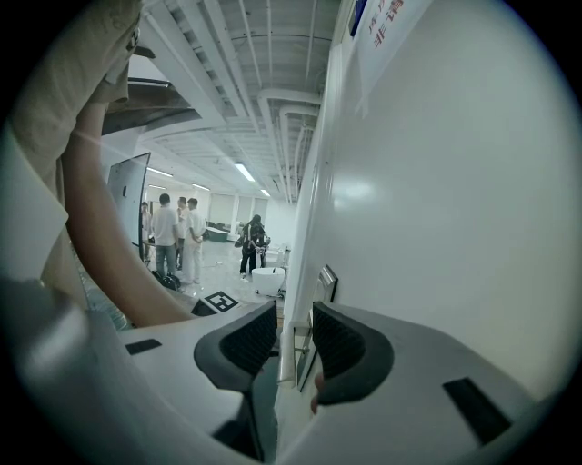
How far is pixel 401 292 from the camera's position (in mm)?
73

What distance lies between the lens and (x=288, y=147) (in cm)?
168.2

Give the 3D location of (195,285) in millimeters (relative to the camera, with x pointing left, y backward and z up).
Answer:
(1975, -2273, -999)

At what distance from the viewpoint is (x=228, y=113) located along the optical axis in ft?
4.014

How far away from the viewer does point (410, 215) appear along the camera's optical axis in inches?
2.98

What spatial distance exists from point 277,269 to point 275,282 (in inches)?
13.16

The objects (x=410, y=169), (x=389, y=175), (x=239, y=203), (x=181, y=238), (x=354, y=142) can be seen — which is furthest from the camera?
(x=239, y=203)

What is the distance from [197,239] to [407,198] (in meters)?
2.919

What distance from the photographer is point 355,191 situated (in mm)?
178

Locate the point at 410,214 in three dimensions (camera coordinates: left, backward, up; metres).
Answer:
(-0.078, -0.076, 0.014)

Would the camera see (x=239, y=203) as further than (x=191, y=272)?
Yes

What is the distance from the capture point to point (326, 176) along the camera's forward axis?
33.7 centimetres

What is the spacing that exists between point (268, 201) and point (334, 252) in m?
4.602

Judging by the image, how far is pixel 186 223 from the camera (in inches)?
83.56

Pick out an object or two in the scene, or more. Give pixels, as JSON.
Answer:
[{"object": "door handle", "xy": [283, 355]}]

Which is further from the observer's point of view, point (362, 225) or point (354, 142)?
point (354, 142)

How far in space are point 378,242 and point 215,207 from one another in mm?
5113

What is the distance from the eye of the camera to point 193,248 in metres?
2.262
